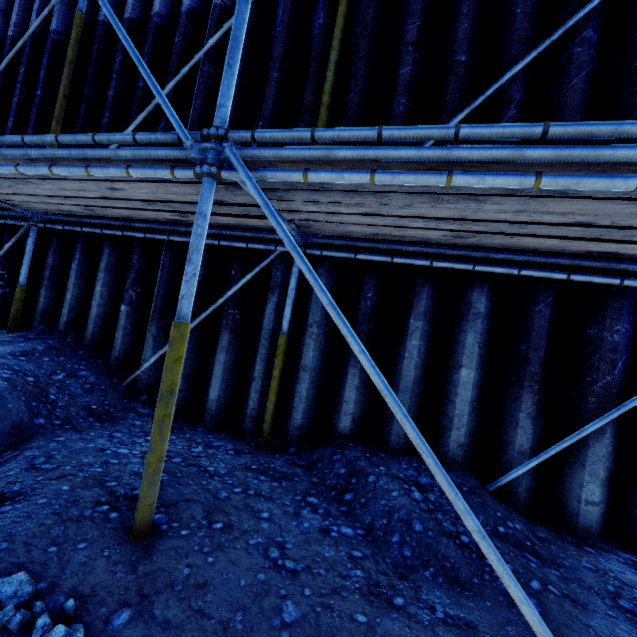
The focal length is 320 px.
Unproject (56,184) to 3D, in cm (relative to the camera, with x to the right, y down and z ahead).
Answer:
(-251, -128, 304)

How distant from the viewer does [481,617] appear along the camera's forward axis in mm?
1577

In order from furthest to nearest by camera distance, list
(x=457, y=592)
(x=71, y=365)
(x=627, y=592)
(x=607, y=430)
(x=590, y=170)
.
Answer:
(x=71, y=365)
(x=607, y=430)
(x=627, y=592)
(x=457, y=592)
(x=590, y=170)

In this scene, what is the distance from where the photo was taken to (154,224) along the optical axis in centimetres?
382

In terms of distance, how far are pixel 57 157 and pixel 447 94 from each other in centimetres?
338

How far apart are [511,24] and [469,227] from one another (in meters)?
2.34

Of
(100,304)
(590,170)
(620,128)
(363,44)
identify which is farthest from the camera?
(100,304)

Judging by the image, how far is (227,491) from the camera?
233 centimetres

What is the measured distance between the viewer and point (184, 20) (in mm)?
4152

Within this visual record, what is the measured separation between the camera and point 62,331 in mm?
4254

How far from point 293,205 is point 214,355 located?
201 cm

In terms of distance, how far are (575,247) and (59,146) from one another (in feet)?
21.4

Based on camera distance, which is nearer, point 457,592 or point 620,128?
point 620,128

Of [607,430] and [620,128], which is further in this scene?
[607,430]

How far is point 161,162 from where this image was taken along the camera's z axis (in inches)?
83.7

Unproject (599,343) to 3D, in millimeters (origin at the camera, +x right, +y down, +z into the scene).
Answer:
(2283, 206, 2586)

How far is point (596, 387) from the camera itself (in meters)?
2.55

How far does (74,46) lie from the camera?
14.9ft

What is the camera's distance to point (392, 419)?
2988 mm

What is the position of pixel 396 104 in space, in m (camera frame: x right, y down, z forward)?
(0.79, -2.18, 3.24)

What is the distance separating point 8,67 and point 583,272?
859cm

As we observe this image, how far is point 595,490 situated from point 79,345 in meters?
5.59

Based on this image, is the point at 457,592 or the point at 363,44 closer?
the point at 457,592
